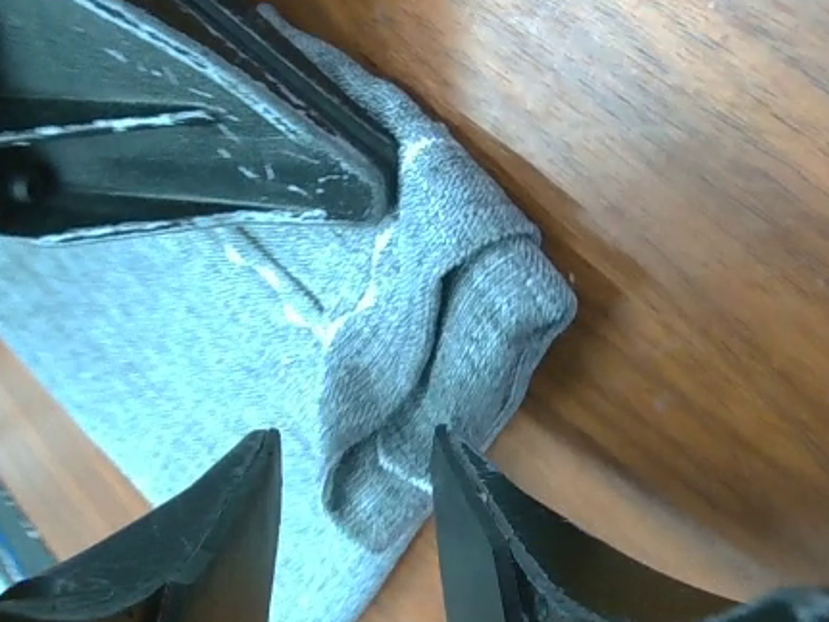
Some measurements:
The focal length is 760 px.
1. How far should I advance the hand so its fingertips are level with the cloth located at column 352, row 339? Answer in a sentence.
For the fingertips to be even with the cloth located at column 352, row 339, the arm must advance 2.1 cm.
